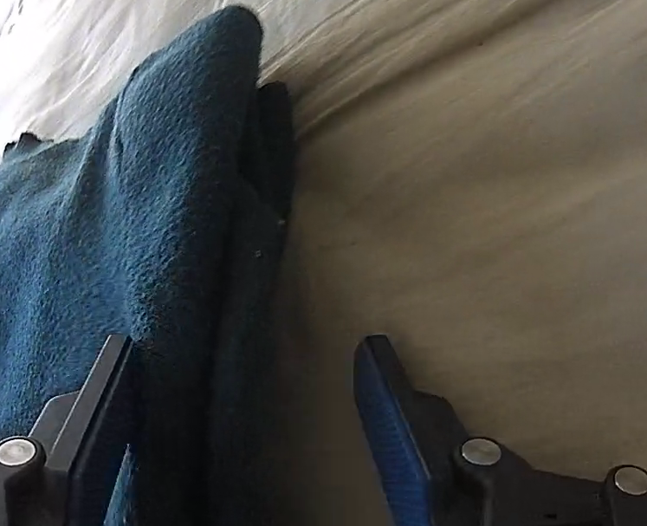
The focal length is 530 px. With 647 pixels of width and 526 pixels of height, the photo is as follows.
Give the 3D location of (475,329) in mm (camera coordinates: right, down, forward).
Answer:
(35, 16, 120)

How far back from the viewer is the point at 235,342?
0.407 ft

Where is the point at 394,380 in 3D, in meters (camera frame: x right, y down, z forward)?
(0.014, 0.023, 0.102)

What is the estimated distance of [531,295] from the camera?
11.4 cm

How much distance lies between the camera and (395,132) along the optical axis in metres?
0.149

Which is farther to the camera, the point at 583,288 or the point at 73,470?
the point at 583,288

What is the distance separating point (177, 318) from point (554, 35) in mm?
117

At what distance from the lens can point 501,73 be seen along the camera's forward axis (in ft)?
0.428

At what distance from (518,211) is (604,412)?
51mm

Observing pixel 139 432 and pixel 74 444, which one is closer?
pixel 74 444

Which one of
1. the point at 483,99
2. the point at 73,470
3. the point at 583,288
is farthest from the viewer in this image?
the point at 483,99

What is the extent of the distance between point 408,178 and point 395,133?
1.5 cm

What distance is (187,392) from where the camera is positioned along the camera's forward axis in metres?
0.116

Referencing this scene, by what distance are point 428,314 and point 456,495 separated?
0.057 meters

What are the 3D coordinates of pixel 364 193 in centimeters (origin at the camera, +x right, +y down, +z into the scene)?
(1.2, -1.9, 15.0)

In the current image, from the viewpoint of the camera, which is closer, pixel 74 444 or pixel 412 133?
pixel 74 444

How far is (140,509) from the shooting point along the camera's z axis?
103 millimetres

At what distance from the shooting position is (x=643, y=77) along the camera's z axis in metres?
0.102

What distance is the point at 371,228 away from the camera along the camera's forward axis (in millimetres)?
145

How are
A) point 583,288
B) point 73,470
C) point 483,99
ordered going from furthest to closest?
1. point 483,99
2. point 583,288
3. point 73,470

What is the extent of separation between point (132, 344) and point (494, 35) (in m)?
0.122

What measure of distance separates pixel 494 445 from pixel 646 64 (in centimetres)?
8.9

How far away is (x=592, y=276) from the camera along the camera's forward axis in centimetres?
10.5
